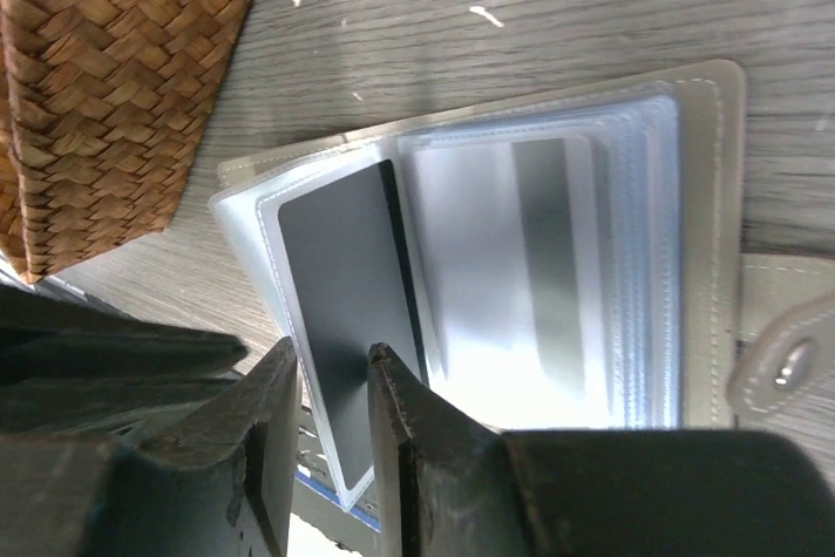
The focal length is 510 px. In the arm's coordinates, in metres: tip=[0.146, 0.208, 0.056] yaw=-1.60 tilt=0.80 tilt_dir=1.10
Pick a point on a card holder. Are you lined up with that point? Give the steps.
Card holder: pixel (500, 235)
Spot straight below the gripper: (423, 288)
Error right in the picture ~ 0.030 m
Error up in the picture ~ 0.035 m
Picture right, in the arm's axes = (cos(yaw), sin(yaw)) = (cos(-1.60), sin(-1.60)) = (-0.029, -1.000)
Picture up, in the arm's axes = (-sin(yaw), cos(yaw)) = (1.000, -0.029)
Move = error right * picture right + error up * picture up = 0.030 * (-0.029, -1.000) + 0.035 * (1.000, -0.029) = (0.034, -0.031) m
Goal = tip + move = (0.146, 0.208) + (0.034, -0.031) = (0.180, 0.177) m
Distance to move = sqrt(0.034**2 + (-0.031)**2) = 0.046 m
Lined up (within 0.02 m)? 0.046 >= 0.02, so no
